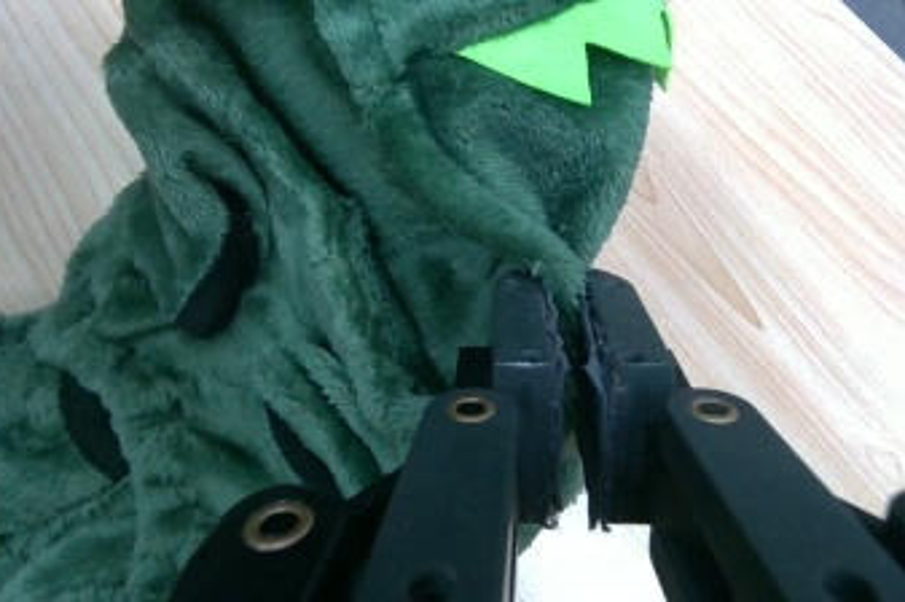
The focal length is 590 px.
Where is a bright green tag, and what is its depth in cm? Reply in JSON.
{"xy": [618, 22], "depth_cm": 9.2}
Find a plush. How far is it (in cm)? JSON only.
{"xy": [369, 176], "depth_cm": 12.7}
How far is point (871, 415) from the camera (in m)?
0.242
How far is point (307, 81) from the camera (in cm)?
12.3
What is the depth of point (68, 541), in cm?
16.4
